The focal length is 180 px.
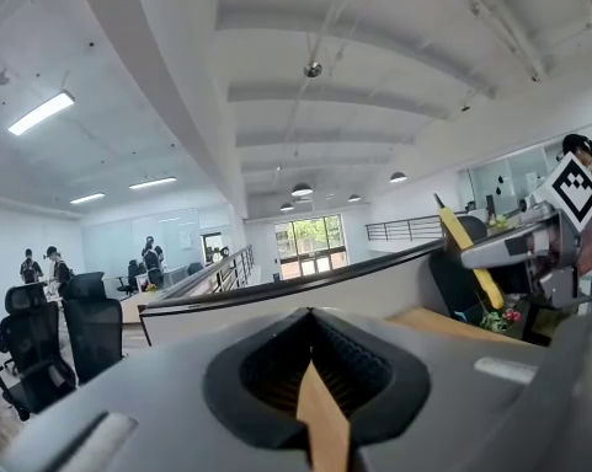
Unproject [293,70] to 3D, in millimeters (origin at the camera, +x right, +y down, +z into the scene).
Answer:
(-102, -2750, 2440)

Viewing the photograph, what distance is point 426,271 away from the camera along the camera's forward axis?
2.914 ft

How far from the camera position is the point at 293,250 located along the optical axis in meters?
6.455

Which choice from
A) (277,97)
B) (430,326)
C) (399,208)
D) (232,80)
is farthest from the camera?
(399,208)

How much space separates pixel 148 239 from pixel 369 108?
588.3cm

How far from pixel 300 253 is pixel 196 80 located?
18.852 ft

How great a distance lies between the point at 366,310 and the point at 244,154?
5299mm

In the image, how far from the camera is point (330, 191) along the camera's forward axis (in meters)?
6.579

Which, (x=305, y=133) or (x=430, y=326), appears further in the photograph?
(x=305, y=133)

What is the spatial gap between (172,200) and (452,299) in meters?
6.142

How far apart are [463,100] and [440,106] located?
680 mm

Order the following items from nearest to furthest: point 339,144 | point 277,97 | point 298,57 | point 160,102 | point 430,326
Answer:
point 430,326
point 160,102
point 298,57
point 277,97
point 339,144

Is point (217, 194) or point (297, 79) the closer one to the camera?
point (297, 79)

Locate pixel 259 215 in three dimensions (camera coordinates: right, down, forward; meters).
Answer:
(-1.324, -0.717, 6.581)

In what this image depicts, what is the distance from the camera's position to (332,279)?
79.8 centimetres

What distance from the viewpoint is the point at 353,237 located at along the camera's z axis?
21.677 feet

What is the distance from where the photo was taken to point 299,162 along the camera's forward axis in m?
5.700

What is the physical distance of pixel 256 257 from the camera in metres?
6.546

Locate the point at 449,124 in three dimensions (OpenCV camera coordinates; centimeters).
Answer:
(477.7, -347.3, 409.2)

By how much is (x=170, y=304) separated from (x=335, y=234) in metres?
6.307

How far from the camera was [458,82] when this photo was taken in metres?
2.403

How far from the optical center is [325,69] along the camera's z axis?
2.431 meters
